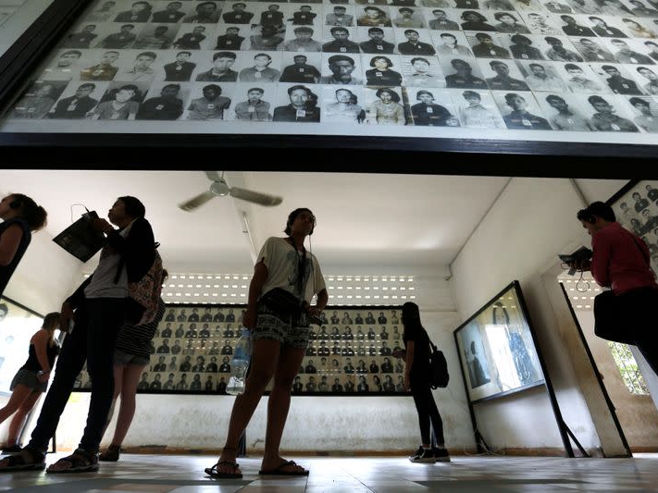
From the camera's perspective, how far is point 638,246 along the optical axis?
190 cm

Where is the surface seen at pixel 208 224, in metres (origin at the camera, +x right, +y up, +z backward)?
(-1.94, 0.36, -5.61)

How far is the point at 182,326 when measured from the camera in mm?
5822

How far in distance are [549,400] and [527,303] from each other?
1.08 metres

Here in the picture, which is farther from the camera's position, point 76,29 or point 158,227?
point 158,227

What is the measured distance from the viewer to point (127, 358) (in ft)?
7.40

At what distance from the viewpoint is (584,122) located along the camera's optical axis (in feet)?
5.01

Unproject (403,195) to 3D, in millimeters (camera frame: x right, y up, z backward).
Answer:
(1083, 739, -5107)

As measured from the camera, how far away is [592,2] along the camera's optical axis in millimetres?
2198

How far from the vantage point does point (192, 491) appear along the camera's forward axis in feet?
2.75

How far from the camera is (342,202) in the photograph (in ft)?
17.2

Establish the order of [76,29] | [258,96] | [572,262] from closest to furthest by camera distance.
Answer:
[258,96]
[76,29]
[572,262]

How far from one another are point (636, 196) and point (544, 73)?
5.78 ft

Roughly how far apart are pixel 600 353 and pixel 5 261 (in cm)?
735

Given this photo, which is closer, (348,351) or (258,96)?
(258,96)

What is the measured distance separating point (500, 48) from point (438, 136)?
835 mm

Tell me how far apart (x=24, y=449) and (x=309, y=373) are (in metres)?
4.59

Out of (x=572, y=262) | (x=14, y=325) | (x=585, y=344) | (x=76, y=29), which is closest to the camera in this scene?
(x=76, y=29)

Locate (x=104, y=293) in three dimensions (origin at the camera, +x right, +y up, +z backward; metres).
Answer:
(-0.94, -0.20, -1.46)

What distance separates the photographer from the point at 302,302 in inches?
64.9

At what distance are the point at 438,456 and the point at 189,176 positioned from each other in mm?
4154

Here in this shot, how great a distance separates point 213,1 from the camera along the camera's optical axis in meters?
1.99
